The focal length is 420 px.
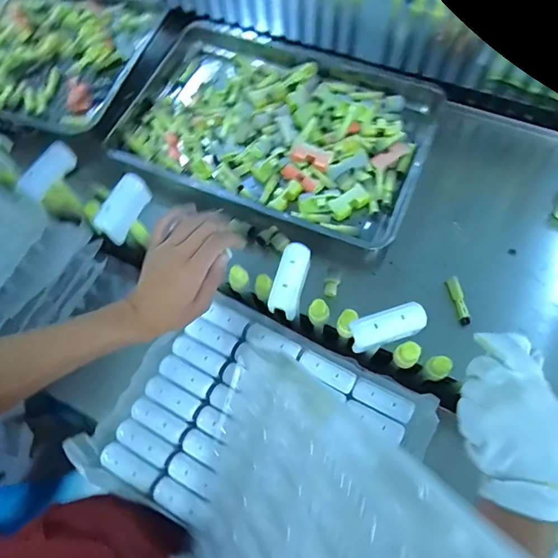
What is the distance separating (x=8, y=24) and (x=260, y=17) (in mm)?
564

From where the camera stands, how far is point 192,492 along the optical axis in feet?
1.634

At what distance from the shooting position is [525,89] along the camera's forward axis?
803 mm

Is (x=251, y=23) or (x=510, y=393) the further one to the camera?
(x=251, y=23)

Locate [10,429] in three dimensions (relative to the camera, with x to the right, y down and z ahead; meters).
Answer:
(-0.633, 0.354, 0.985)

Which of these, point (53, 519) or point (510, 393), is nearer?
point (510, 393)

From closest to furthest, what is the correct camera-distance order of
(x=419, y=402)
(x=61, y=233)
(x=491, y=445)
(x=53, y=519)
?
(x=491, y=445)
(x=53, y=519)
(x=419, y=402)
(x=61, y=233)

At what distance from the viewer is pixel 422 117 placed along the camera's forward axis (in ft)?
2.794

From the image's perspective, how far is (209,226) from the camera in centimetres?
45.4

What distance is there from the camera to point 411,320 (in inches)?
16.44

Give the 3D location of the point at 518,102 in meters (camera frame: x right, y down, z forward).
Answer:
(0.471, -0.347, 0.821)

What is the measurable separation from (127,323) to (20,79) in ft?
2.463

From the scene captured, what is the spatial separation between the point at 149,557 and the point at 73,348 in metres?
0.236

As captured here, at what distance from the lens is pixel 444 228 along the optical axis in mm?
745

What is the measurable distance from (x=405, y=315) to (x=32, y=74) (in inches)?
36.86

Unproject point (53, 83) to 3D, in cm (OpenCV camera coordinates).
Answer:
(-47.6, -41.4, 88.2)

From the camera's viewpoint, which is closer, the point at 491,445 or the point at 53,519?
the point at 491,445

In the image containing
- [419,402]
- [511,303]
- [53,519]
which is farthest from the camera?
[511,303]

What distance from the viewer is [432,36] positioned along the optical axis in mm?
786

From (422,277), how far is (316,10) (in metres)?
0.584

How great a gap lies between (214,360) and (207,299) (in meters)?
0.130

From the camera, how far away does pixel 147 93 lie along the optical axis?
2.853 feet

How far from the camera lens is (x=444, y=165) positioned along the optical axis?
1002 mm
